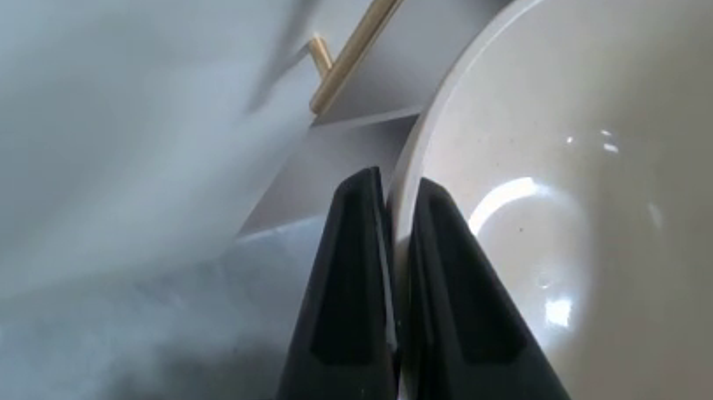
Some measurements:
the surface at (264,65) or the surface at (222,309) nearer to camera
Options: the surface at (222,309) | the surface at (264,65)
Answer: the surface at (264,65)
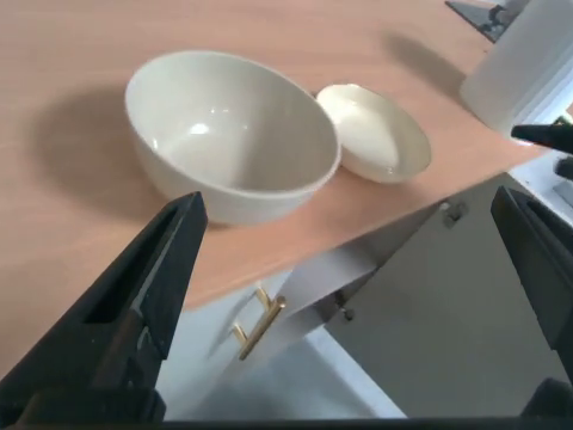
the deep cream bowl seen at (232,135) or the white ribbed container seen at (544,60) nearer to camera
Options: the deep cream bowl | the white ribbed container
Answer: the deep cream bowl
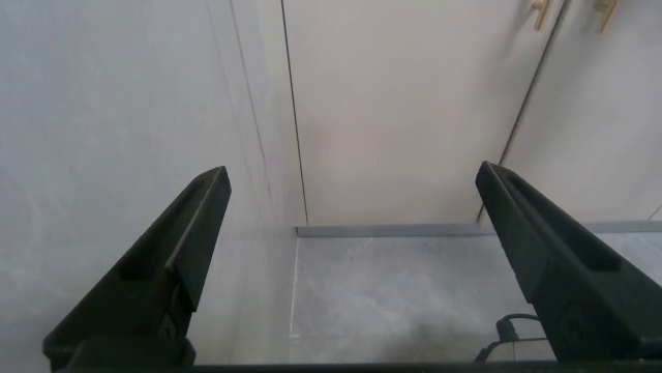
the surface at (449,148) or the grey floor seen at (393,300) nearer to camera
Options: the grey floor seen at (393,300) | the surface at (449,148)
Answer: the surface at (449,148)
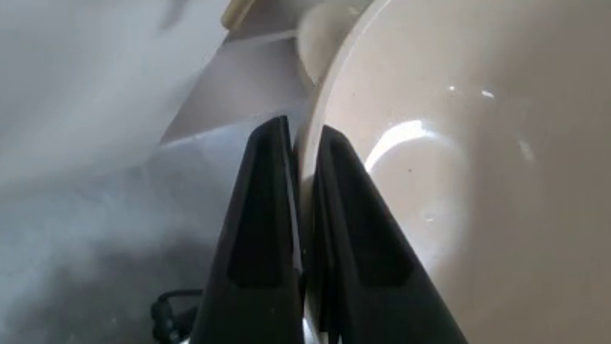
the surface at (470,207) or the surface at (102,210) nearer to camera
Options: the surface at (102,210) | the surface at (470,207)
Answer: the surface at (470,207)
